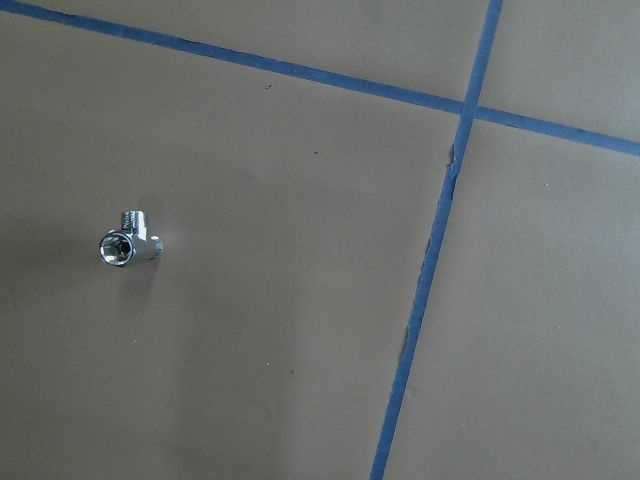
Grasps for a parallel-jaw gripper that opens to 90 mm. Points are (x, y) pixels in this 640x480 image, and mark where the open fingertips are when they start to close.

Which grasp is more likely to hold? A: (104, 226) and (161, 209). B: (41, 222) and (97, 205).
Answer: A

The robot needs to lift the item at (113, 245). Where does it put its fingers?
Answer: [[90, 254], [180, 234]]

